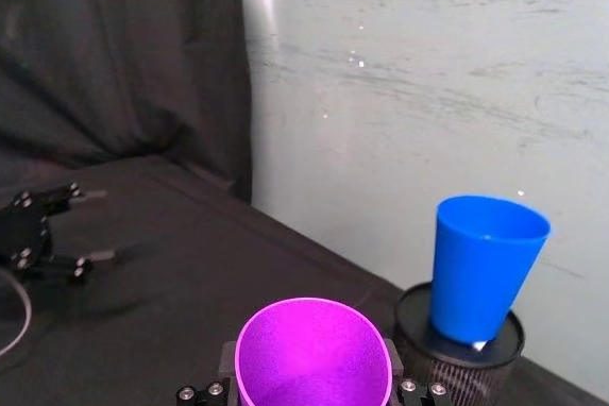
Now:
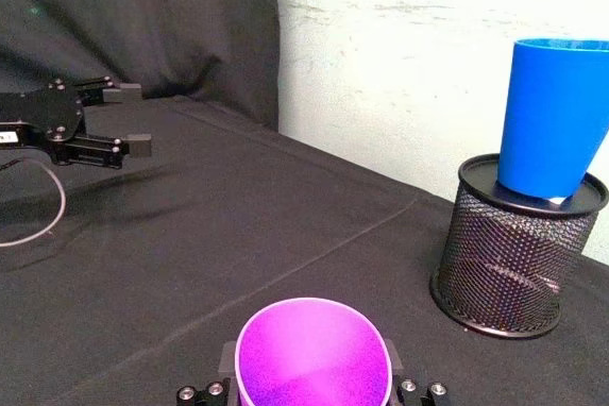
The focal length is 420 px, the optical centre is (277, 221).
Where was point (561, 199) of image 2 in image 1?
[482, 343]
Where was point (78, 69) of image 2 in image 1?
[52, 138]
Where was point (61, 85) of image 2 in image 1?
[27, 200]
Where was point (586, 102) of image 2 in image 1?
[494, 277]
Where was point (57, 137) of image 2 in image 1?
[22, 262]
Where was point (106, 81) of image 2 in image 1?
[73, 190]
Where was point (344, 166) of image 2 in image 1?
[308, 246]
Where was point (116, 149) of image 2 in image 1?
[79, 271]
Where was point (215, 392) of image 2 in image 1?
on the gripper
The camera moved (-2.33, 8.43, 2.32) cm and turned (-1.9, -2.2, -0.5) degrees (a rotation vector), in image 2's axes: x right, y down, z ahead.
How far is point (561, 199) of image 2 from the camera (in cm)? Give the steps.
Match in image 1: (482, 343)
Lens distortion: small
Corrected for the turn = (482, 343) rotated by (1.9, 2.2, 0.5) degrees = (499, 332)
Parallax in y = 332 − 199 = 133 px
Pixels from centre = 332 − 221 = 111 px
Depth = (focal length × move down − pixels from centre × move ahead) ÷ parallax = (420 × 8.43 − 111 × 2.32) ÷ 133 = (3540.6 − 257.52) ÷ 133 = 3283.08 ÷ 133 = 24.7 cm
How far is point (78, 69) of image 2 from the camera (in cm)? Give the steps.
Match in image 1: (52, 138)
Lens distortion: small
Corrected for the turn = (52, 138) rotated by (1.9, 2.2, 0.5) degrees = (72, 123)
Parallax in y = 123 − 69 = 54 px
Pixels from centre = 123 − 221 = -98 px
Depth = (focal length × move down − pixels from centre × move ahead) ÷ parallax = (420 × 8.43 − (-98) × 2.32) ÷ 54 = (3540.6 − (-227.36)) ÷ 54 = 3767.96 ÷ 54 = 69.8 cm
